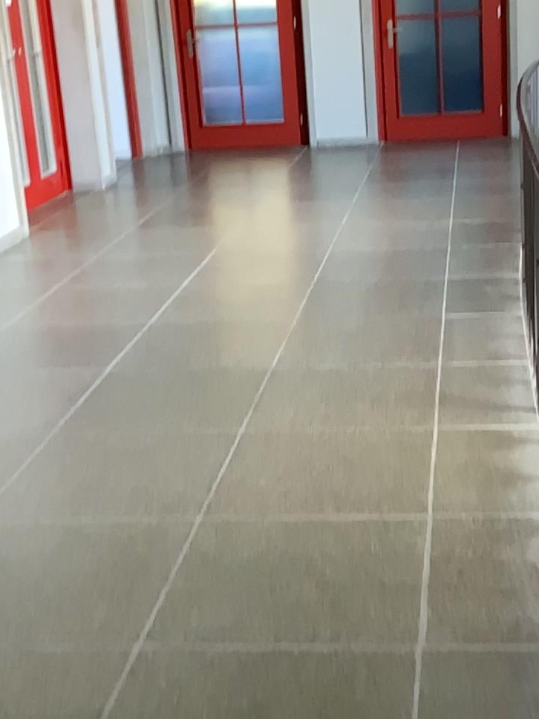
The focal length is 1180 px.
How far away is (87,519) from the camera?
3.63 meters

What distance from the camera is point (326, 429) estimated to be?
417 centimetres

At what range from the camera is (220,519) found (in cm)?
357

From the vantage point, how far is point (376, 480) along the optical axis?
12.4ft

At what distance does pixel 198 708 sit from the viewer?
2.68 m

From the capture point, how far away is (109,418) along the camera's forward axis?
14.4 ft

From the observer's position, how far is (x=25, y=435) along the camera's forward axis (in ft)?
14.1

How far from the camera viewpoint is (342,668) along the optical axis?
9.12 ft

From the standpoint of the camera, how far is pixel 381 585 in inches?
123
